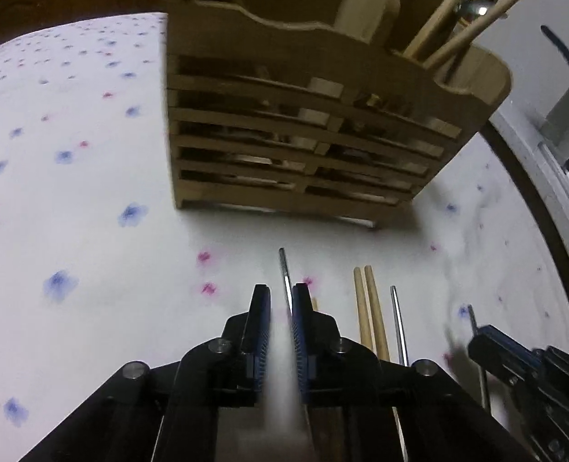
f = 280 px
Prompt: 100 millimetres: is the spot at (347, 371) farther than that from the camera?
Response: No

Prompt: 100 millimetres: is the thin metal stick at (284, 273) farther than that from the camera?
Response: Yes

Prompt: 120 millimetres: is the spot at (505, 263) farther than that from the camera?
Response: Yes

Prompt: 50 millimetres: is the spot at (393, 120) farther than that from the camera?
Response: Yes

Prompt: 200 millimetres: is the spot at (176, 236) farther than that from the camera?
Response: No

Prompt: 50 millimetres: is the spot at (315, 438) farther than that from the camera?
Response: Yes

